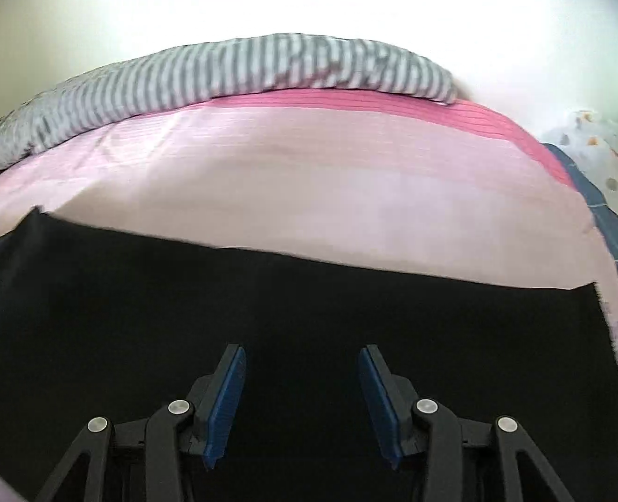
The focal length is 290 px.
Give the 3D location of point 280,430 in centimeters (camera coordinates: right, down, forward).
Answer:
(-1.2, 7.8, 10.9)

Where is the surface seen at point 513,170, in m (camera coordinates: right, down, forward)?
(0.239, -0.101, 0.268)

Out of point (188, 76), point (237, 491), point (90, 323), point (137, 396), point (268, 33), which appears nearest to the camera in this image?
point (237, 491)

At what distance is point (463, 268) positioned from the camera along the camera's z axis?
0.589ft

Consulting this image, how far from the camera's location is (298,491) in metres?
0.091

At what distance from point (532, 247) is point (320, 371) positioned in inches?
8.34

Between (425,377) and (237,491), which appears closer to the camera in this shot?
(237,491)

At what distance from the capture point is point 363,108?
1.064 ft

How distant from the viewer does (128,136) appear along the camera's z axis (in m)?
0.297

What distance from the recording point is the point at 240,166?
240 mm

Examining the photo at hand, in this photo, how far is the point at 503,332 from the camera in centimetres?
13.7

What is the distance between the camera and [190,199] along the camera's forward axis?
0.214 meters

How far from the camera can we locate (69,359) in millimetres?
119

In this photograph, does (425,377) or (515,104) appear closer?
(425,377)

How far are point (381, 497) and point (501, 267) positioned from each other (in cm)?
17.4

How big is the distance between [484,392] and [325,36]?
1.443 feet

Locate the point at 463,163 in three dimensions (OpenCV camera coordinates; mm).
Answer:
(161, -94, 262)

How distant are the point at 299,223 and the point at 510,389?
0.171m

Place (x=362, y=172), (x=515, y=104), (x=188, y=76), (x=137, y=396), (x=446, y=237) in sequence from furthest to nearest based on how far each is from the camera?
(x=515, y=104)
(x=188, y=76)
(x=362, y=172)
(x=446, y=237)
(x=137, y=396)

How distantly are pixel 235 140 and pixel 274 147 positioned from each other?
0.044 meters

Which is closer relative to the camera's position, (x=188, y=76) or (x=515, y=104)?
(x=188, y=76)

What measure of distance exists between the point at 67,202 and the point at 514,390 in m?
0.406

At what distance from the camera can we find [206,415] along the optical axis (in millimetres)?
73
